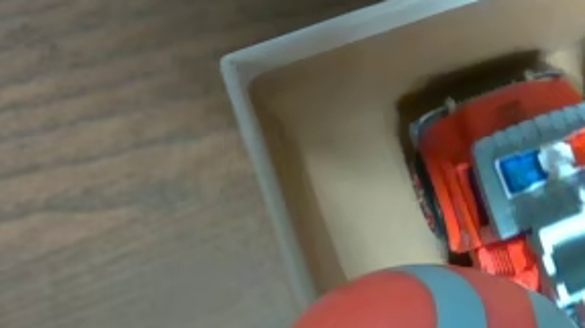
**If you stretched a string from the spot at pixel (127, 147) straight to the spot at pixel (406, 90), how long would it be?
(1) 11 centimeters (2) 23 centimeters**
1

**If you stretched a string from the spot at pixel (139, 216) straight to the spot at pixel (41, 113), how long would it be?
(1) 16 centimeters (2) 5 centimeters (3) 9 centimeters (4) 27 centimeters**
2

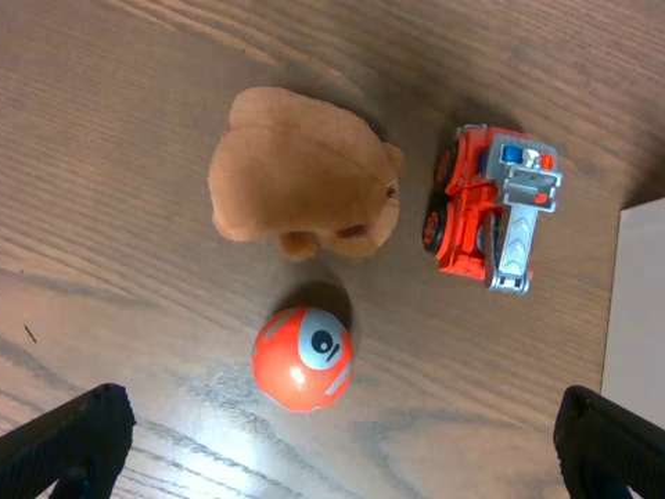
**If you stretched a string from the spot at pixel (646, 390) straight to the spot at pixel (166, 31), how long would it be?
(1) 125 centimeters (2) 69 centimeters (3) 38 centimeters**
3

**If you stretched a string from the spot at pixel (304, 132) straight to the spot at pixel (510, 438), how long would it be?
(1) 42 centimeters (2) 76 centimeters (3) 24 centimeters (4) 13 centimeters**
3

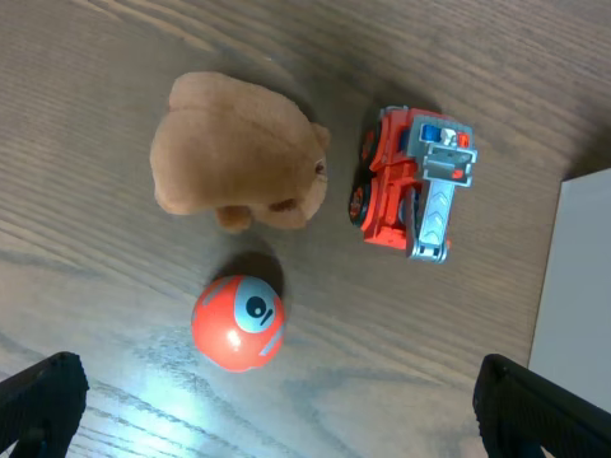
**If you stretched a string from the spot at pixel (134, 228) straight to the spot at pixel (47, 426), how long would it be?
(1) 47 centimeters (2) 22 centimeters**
2

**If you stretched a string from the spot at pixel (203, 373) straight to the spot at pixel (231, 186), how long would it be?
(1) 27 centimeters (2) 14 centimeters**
2

